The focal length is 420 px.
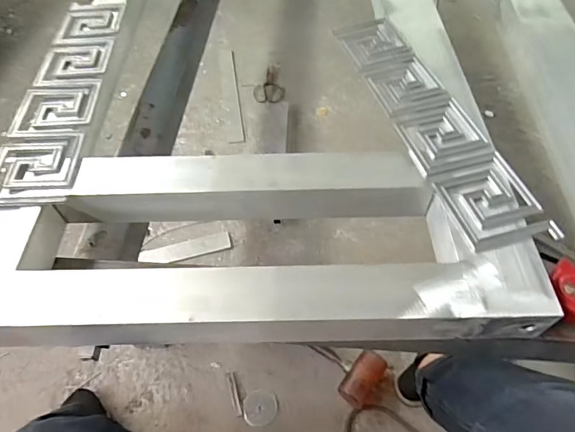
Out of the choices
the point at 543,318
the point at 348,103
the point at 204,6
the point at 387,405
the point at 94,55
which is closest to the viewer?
the point at 543,318

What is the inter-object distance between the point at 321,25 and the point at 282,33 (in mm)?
158

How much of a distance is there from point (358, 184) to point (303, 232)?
0.565m

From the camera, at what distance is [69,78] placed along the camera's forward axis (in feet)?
2.493

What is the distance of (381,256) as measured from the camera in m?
1.086

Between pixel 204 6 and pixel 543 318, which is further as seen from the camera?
pixel 204 6

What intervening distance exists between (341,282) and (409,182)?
0.193 metres

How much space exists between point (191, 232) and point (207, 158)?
21.94 inches

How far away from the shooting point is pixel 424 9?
2.785 feet

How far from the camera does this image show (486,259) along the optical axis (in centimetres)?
51.3

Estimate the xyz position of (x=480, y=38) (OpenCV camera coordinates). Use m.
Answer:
(0.729, -0.670, 1.597)

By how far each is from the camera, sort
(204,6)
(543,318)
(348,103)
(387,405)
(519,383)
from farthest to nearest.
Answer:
(348,103)
(204,6)
(387,405)
(519,383)
(543,318)

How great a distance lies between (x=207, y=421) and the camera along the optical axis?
871 millimetres

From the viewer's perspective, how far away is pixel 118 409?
2.936ft

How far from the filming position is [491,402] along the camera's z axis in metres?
0.548

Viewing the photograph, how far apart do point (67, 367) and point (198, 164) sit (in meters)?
0.640

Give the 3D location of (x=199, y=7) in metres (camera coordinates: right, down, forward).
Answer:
(-0.253, -0.599, 1.211)

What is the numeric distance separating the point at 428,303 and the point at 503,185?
8.58 inches

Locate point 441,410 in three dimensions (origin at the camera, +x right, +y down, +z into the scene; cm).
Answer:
(25.9, 32.8, 71.3)

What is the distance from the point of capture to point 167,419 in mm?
883

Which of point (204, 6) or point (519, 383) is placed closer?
point (519, 383)

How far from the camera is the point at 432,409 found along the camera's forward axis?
0.764m

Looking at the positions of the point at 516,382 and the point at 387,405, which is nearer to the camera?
the point at 516,382
